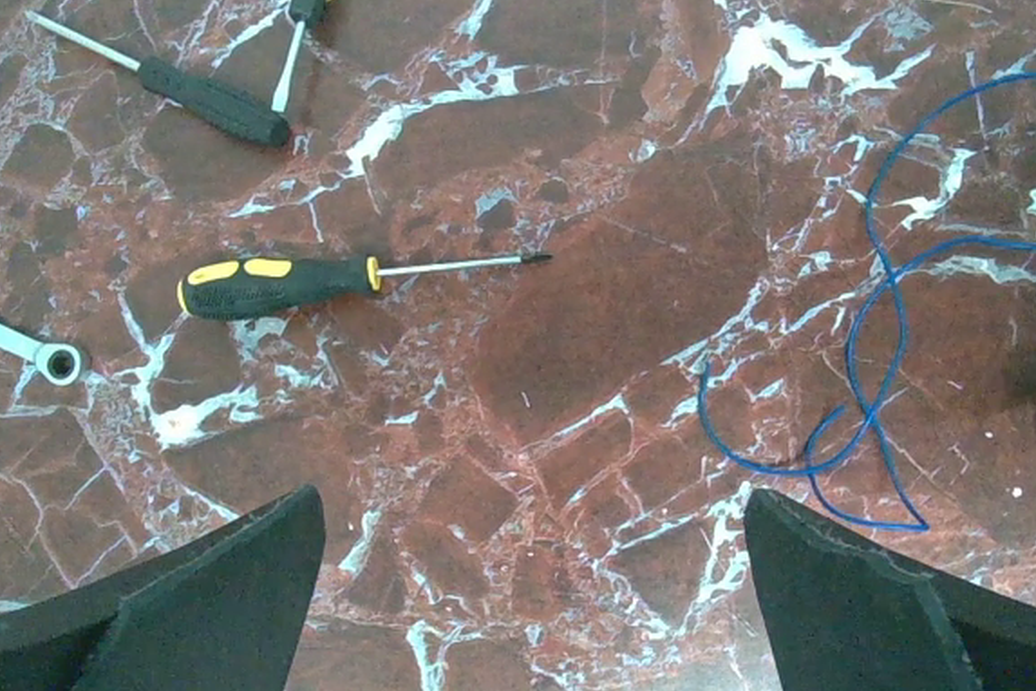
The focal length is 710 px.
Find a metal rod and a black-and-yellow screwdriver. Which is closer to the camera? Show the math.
Metal rod: pixel (60, 29), depth ≈ 33.0 cm
Black-and-yellow screwdriver: pixel (237, 290), depth ≈ 29.3 cm
Depths: 29.3 < 33.0
Closer to the camera: black-and-yellow screwdriver
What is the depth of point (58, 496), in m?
0.318
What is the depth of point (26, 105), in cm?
33.5
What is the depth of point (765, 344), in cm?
29.3
